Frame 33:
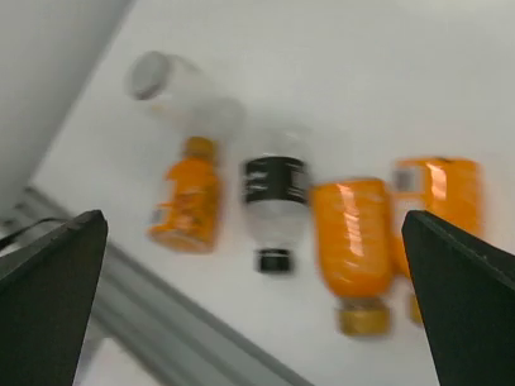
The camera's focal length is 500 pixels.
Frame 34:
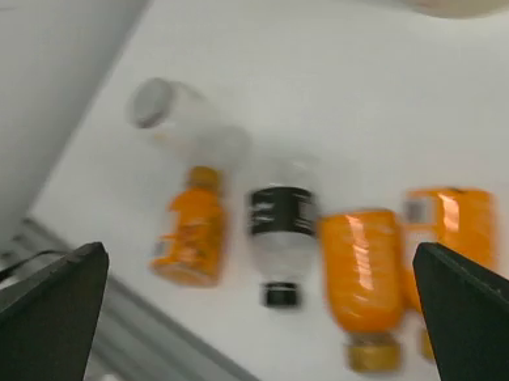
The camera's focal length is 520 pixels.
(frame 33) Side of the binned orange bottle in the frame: right.
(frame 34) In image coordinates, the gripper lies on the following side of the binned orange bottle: left.
